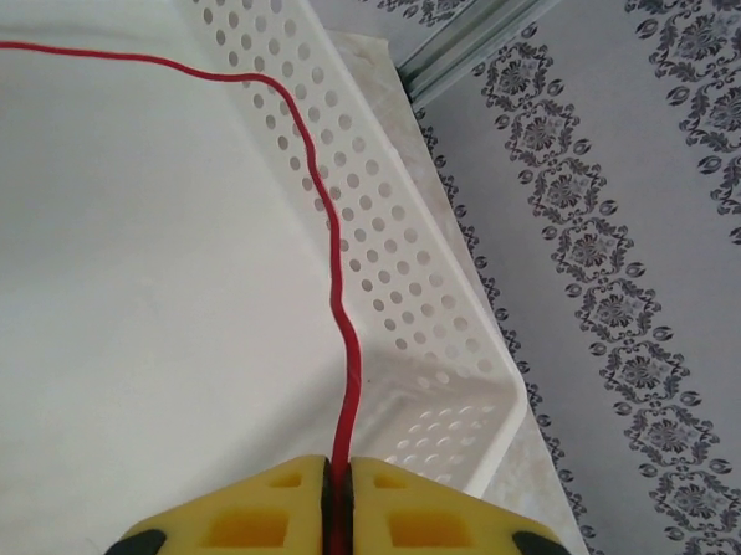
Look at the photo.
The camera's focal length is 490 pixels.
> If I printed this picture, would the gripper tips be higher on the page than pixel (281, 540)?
yes
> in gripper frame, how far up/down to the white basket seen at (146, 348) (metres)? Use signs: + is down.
0.05
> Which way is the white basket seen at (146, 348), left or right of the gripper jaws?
left
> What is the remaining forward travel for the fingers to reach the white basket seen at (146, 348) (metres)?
0.13
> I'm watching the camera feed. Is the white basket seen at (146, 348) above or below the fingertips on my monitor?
above
